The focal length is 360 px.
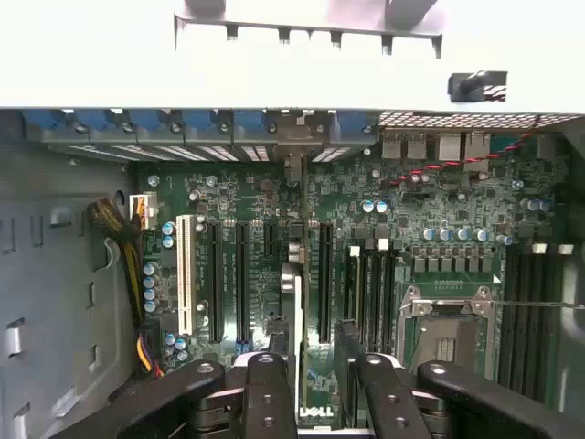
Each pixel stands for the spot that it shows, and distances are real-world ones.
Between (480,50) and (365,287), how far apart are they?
8.09 inches

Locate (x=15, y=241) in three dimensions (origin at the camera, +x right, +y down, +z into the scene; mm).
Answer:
(-115, 7, 148)

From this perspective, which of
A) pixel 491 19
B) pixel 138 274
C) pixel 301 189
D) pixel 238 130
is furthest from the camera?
pixel 491 19

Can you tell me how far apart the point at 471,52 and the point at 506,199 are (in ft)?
0.388

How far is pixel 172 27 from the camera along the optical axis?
10.47 inches

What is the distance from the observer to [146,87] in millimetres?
110

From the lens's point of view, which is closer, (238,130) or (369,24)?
(238,130)

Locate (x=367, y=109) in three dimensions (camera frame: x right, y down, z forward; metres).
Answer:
(0.024, -0.037, 0.115)

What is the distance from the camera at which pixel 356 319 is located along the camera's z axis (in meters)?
0.270

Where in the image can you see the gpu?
(292, 293)

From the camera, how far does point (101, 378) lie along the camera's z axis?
0.220 m

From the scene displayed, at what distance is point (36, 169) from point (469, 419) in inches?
7.42

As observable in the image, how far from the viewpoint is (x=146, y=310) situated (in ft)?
0.869

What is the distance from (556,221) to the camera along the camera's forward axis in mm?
274

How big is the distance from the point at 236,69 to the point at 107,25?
215 mm

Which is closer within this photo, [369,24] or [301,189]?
[301,189]

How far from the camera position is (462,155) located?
241mm

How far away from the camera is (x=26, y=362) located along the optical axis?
0.155 metres
